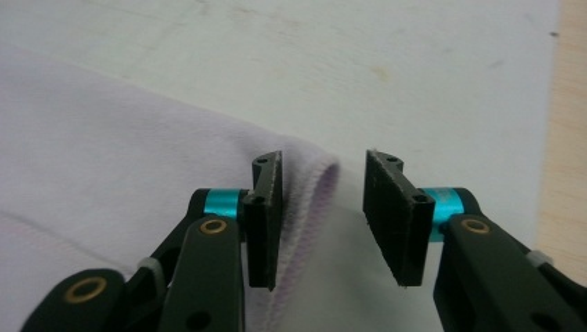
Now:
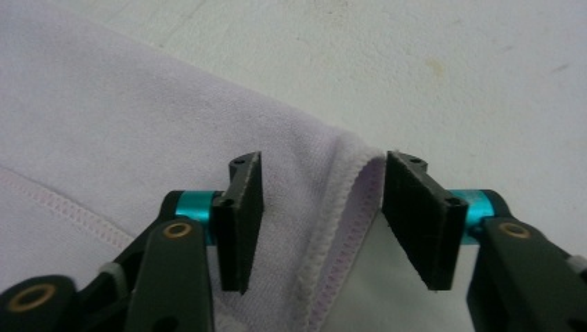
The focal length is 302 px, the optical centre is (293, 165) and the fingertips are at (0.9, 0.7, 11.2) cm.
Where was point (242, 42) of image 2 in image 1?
[202, 67]
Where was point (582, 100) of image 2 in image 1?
[516, 92]
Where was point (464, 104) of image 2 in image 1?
[408, 104]
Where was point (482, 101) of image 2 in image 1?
[425, 100]
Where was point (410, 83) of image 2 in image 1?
[357, 90]
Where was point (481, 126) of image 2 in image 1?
[424, 123]
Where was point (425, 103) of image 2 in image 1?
[372, 106]
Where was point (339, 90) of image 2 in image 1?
[292, 102]
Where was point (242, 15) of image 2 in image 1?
[201, 43]
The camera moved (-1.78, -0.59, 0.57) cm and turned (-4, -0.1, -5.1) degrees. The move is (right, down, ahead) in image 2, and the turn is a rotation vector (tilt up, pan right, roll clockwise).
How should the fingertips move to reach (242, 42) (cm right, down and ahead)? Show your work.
Match in image 1: (202, 67)
Lens distortion: small
Corrected for the turn = (202, 67) rotated by (4, 0.1, 5.1) degrees = (210, 35)
Shift in x = 210 − 242 = -32 px
Pixels from centre = 210 − 293 = -83 px
Depth = (focal length × move right − pixels from centre × move ahead) / shift = (302 × (-1.78) − (-83) × 0.57) / (-32) = (-537.56 − (-47.31)) / (-32) = -490.25 / (-32) = 15.3 cm
Right of the camera = (x − centre x) × depth / focal length = (242 − 293) × 15.3 / 302 = -2.6 cm
Down from the camera = (y − centre y) × depth / focal length = (42 − 165) × 15.3 / 302 = -6.2 cm
Offset = (right, down, depth) − fingertips = (-2.6, -6.2, 15.3) − (0.9, 0.7, 11.2) = (-3.5, -6.9, 4.1) cm
Is that point where the fingertips would close? no
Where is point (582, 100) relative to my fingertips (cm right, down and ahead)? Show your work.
Match in image 1: (516, 92)
Lens distortion: small
Corrected for the turn = (516, 92) rotated by (4, 0.1, 5.1) degrees = (527, 90)
Shift in x = 527 − 582 = -55 px
Pixels from centre = 527 − 293 = 234 px
Depth = (focal length × move right − pixels from centre × move ahead) / shift = (302 × (-1.78) − 234 × 0.57) / (-55) = (-537.56 − 133.38) / (-55) = -670.94 / (-55) = 12.2 cm
Right of the camera = (x − centre x) × depth / focal length = (582 − 293) × 12.2 / 302 = 11.7 cm
Down from the camera = (y − centre y) × depth / focal length = (100 − 165) × 12.2 / 302 = -2.6 cm
Offset = (right, down, depth) − fingertips = (11.7, -2.6, 12.2) − (0.9, 0.7, 11.2) = (10.8, -3.3, 1.0) cm
Is that point where the fingertips would close? no
